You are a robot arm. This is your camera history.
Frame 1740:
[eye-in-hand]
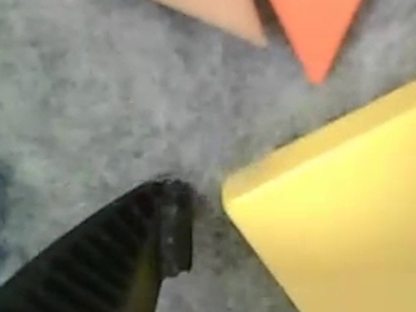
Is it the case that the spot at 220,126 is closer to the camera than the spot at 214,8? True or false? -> false
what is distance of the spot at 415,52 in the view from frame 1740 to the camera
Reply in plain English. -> In camera coordinates, the spot at 415,52 in the view from frame 1740 has a depth of 0.115 m.
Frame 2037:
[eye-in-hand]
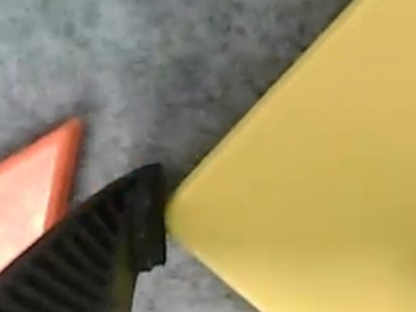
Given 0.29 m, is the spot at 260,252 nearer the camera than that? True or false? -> true
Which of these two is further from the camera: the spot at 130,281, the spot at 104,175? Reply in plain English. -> Comparing the spot at 130,281 with the spot at 104,175, the object at greater depth is the spot at 104,175.
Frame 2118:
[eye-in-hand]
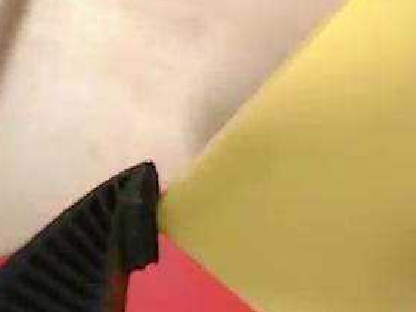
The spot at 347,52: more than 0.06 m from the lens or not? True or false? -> true
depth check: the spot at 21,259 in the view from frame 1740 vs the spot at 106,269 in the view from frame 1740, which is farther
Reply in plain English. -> In terms of distance to the camera, between the spot at 21,259 in the view from frame 1740 and the spot at 106,269 in the view from frame 1740 the larger belongs to the spot at 21,259 in the view from frame 1740.
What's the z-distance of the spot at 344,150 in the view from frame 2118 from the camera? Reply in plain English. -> The camera is separated from the spot at 344,150 in the view from frame 2118 by 0.110 m.
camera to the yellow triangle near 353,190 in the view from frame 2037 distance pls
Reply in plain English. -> Seen from the camera, the yellow triangle near 353,190 in the view from frame 2037 lies at a depth of 0.112 m.
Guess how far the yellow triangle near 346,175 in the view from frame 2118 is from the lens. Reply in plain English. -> From where the picture was taken, the yellow triangle near 346,175 in the view from frame 2118 is about 0.111 m away.
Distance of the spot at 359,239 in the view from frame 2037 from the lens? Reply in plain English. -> The camera depth at the spot at 359,239 in the view from frame 2037 is 0.114 m.
